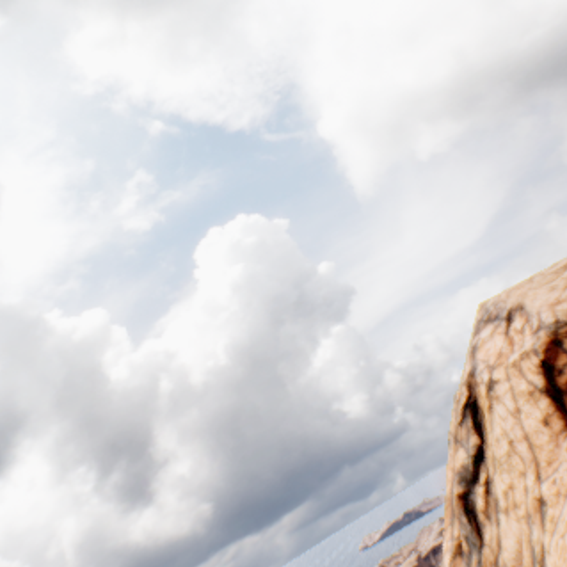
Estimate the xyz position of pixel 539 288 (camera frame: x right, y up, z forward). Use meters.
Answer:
(6.95, 0.11, 16.16)

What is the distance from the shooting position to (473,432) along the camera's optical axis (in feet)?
57.7

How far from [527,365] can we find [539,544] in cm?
372

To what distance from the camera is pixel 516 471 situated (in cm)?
1526

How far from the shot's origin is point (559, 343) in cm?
1426

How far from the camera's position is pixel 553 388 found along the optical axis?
14159 mm

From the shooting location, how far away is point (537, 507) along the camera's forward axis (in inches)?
556

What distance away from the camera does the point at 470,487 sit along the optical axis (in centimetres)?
1737

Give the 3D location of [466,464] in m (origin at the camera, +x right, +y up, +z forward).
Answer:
(5.10, -4.74, 17.61)

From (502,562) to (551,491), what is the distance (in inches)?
113

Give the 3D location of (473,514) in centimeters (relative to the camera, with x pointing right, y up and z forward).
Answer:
(508, -586, 1717)

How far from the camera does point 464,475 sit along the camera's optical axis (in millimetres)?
17612

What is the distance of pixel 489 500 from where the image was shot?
658 inches

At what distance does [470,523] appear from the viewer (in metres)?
17.4
